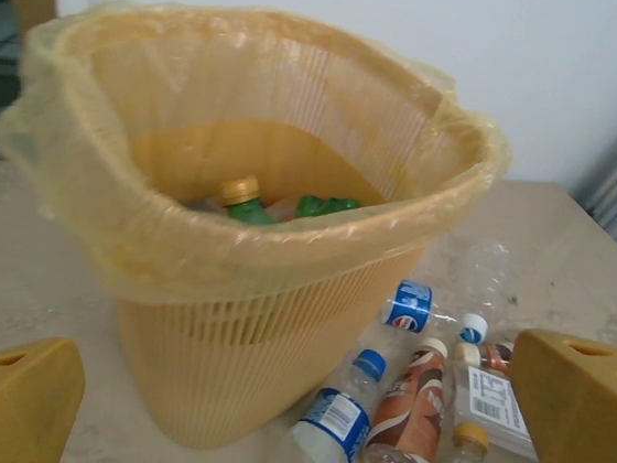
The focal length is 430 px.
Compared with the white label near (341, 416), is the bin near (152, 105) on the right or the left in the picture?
left
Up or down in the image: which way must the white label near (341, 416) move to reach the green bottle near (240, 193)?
up
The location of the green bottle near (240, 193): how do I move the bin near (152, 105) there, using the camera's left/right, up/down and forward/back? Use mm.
76 right, 74 down, 16 back
